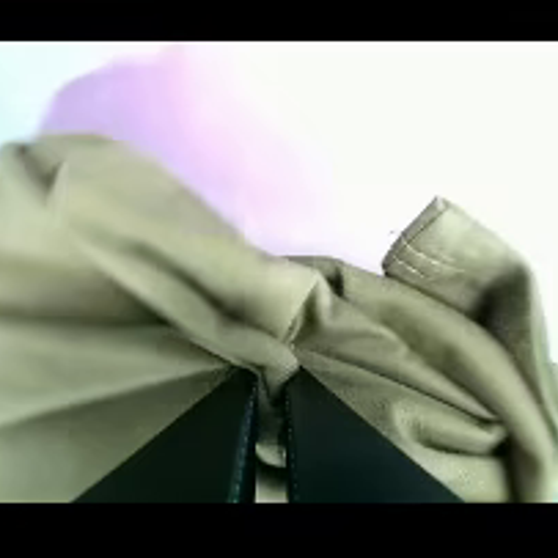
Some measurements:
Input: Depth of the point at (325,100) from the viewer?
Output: Approximately 17.1cm
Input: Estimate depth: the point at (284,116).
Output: Approximately 17.4cm
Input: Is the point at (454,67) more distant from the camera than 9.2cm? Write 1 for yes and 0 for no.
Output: 1
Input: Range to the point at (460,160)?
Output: Approximately 17.4cm
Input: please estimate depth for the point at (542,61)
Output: Approximately 15.8cm
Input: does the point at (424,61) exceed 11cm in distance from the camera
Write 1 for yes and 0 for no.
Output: 1
